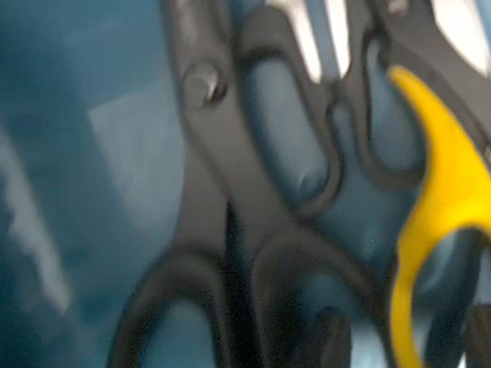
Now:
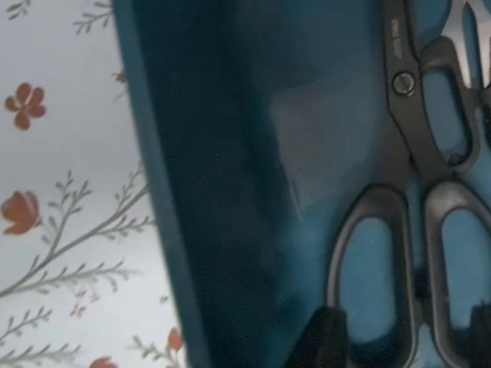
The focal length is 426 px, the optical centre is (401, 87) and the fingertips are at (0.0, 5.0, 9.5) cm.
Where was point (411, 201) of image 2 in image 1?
[234, 273]
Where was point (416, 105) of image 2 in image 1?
[231, 116]
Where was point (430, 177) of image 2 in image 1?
[261, 231]
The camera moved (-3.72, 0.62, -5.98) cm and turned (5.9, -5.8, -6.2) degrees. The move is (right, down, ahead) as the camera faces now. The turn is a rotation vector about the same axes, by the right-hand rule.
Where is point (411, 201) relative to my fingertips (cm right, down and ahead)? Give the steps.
Match in image 1: (234, 273)
Lens distortion: small
Without the rotation = (234, 273) rotated by (-5.9, 5.8, 6.2) degrees = (254, 302)
Shift in x = 254 − 411 = -157 px
Pixels from centre = 254 − 401 = -147 px
Depth = (focal length × move right − pixels from centre × move ahead) / shift = (426 × (-3.72) − (-147) × (-5.98)) / (-157) = (-1584.72 − 879.06) / (-157) = -2463.78 / (-157) = 15.7 cm
Right of the camera ≈ 0.4 cm
Down from the camera ≈ 3.9 cm
Offset = (right, down, depth) − fingertips = (0.4, 3.9, 15.7) − (0.0, 5.0, 9.5) = (0.4, -1.1, 6.2) cm
Between the fingers? no
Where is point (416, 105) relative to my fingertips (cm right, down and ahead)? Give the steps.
Match in image 1: (231, 116)
Lens distortion: small
Without the rotation = (231, 116) rotated by (-5.9, 5.8, 6.2) degrees = (273, 143)
Shift in x = 273 − 416 = -143 px
Pixels from centre = 273 − 401 = -128 px
Depth = (focal length × move right − pixels from centre × move ahead) / shift = (426 × (-3.72) − (-128) × (-5.98)) / (-143) = (-1584.72 − 765.44) / (-143) = -2350.16 / (-143) = 16.4 cm
Right of the camera = (x − centre x) × depth / focal length = (416 − 401) × 16.4 / 426 = 0.6 cm
Down from the camera = (y − centre y) × depth / focal length = (105 − 87) × 16.4 / 426 = 0.7 cm
Offset = (right, down, depth) − fingertips = (0.6, 0.7, 16.4) − (0.0, 5.0, 9.5) = (0.6, -4.3, 6.9) cm
Between the fingers? no
